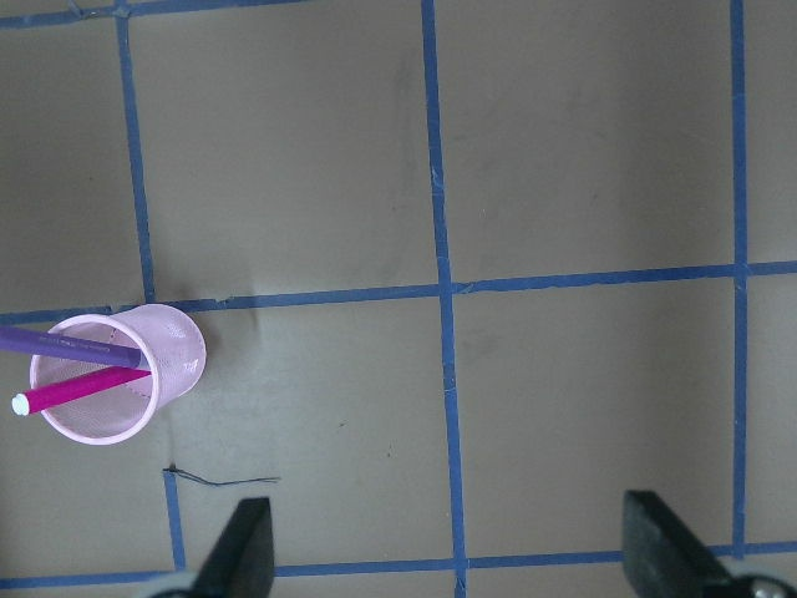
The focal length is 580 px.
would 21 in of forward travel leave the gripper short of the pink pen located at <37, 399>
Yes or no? no
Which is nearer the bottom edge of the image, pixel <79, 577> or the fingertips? pixel <79, 577>
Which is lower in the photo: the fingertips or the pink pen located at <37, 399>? the fingertips
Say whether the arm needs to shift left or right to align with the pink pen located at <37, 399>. left
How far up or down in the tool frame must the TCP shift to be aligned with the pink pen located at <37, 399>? down by 1.3 in
